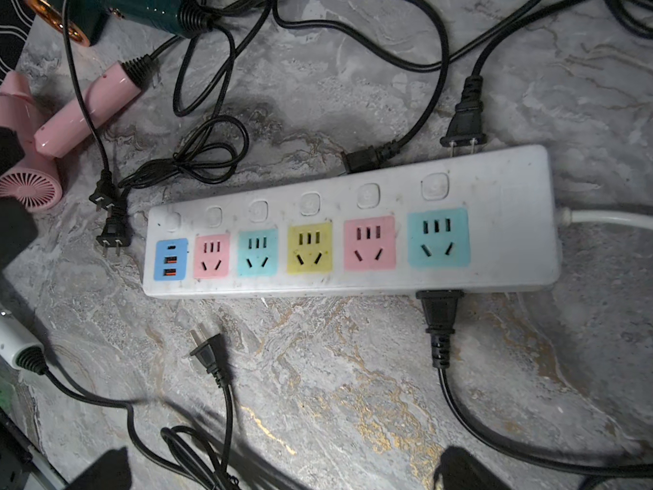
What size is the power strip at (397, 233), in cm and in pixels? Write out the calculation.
Physical span ~ 29.6 cm
Opposite edges: (145, 264), (554, 214)
Apparent span = sqrt((554 - 145)**2 + (264 - 214)**2) = 412 px
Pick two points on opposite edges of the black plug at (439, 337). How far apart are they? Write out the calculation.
Physical span ~ 4.7 cm
Opposite edges: (439, 290), (439, 368)
Apparent span = 368 - 290 = 78 px
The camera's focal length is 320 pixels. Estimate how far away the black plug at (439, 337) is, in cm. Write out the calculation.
Distance from the camera = focal length * physical span / apparent span = 320 * 4.7 / 78 = 19.3 cm
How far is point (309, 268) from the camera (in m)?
0.230
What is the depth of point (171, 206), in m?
0.286
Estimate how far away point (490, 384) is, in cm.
20.6
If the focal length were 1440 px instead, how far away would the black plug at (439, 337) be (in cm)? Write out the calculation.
Distance from the camera = focal length * physical span / apparent span = 1440 * 4.7 / 78 = 86.8 cm
